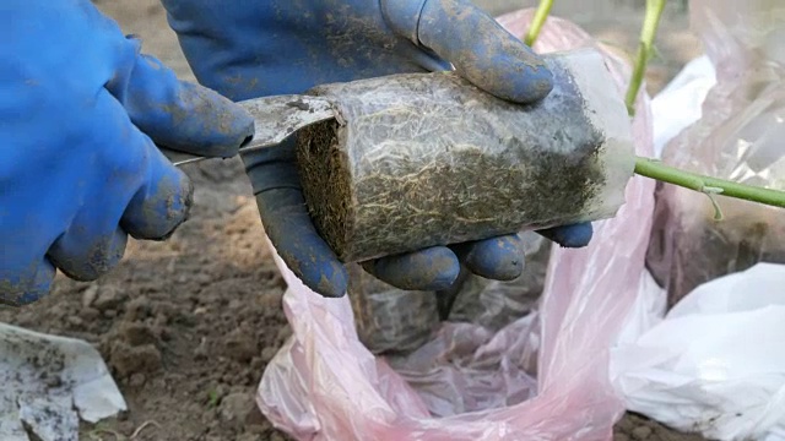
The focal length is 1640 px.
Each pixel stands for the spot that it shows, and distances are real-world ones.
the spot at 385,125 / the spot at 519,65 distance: 62mm
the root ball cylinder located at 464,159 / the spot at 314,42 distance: 134mm
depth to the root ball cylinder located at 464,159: 684mm
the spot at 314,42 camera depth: 783mm
